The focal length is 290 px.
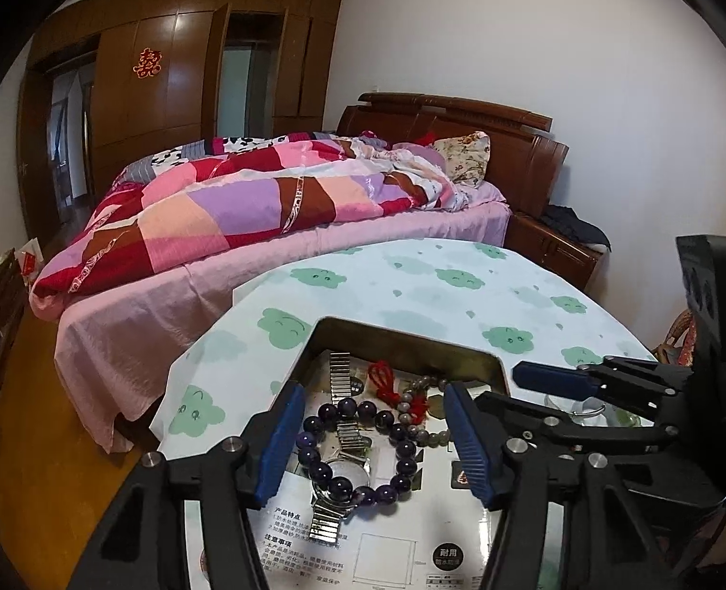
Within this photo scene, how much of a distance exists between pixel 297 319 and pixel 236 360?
0.074 meters

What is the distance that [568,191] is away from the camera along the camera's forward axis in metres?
1.356

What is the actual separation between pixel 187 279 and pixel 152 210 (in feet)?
0.805

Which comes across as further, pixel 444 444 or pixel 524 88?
pixel 524 88

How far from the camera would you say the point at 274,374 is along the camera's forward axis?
21.7 cm

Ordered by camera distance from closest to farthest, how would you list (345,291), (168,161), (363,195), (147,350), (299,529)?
(299,529), (345,291), (147,350), (363,195), (168,161)

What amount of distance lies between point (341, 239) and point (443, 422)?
72.0 cm

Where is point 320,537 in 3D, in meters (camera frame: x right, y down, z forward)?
(-0.025, 0.132, 0.119)

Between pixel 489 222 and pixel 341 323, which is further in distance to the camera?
pixel 489 222

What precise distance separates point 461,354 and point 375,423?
86 millimetres

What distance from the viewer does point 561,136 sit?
1.266m

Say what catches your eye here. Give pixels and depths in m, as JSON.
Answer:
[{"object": "tin", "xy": [408, 340], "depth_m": 0.222}, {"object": "watch", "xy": [343, 474], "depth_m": 0.151}]

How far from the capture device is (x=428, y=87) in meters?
1.882

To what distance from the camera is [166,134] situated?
81.25 inches

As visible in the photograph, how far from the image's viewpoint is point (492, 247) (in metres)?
0.477

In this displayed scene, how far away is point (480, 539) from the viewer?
0.121 m

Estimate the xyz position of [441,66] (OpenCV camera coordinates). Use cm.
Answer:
(58.5, -178.7, 170.9)

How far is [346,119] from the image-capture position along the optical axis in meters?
2.440
